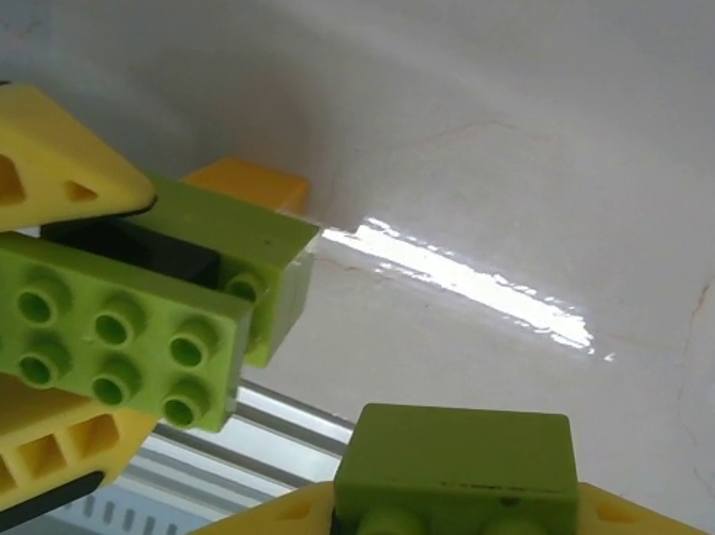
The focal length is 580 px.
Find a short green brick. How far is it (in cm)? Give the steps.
Pixel: (458, 497)
Edges: (341, 531), (575, 531)
Span in pixels = 575 - 341 = 234 px
True span: about 3.0 cm
Depth = focal length * true span / span in pixels = 580 * 3.0 / 234 = 7.4 cm
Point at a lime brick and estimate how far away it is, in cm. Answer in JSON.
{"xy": [263, 247], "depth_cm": 14.8}
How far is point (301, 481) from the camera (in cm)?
28.2
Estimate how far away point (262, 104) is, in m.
0.20
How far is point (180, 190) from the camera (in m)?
0.16
